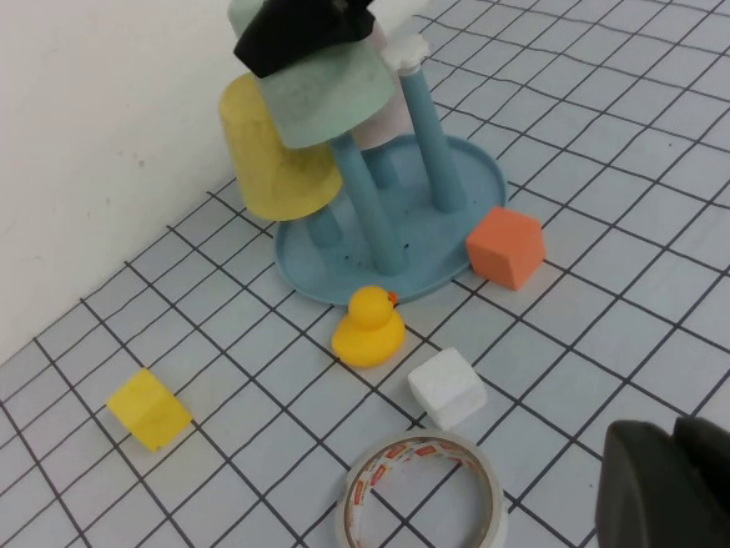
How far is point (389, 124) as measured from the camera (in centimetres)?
59.9

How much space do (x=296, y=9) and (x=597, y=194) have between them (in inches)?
10.68

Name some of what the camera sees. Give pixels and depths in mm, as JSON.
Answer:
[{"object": "stand", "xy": [459, 214], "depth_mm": 574}, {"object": "cup", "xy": [326, 94], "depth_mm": 431}]

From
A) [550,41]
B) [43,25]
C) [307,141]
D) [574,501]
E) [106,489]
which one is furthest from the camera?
[550,41]

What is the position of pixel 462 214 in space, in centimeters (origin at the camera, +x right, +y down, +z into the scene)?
(7.4, -4.5, 57.3)

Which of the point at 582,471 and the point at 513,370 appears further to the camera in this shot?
the point at 513,370

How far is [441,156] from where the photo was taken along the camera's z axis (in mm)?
549

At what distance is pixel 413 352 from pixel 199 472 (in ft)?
0.520

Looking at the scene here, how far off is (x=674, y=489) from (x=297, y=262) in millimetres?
516

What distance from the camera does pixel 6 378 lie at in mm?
616

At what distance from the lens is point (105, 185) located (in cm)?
63.9

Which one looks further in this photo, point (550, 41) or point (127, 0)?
point (550, 41)

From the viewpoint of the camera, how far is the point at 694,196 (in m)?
0.519

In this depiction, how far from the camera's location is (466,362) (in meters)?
0.447

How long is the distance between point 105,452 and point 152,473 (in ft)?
0.159

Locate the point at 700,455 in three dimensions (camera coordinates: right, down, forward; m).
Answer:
(0.043, 0.023, 0.099)

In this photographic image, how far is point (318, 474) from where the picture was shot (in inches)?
18.07

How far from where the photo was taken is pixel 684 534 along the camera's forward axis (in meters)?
0.079
